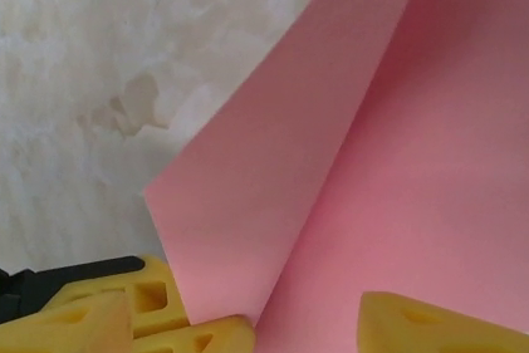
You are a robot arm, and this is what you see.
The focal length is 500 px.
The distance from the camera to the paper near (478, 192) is 12.8cm.
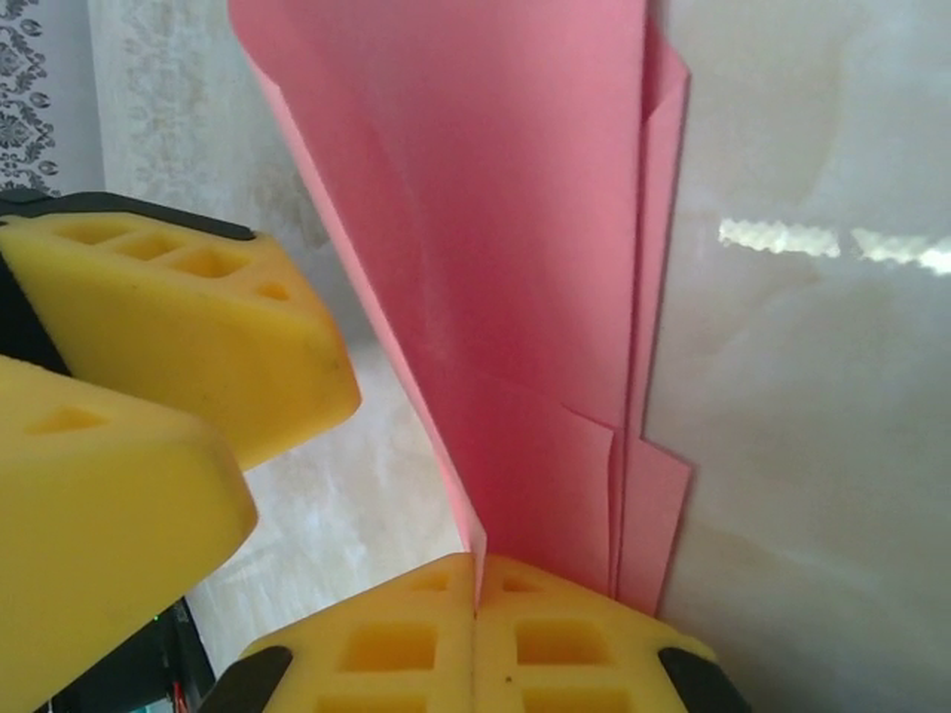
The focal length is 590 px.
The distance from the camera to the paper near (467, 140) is 8.4cm.
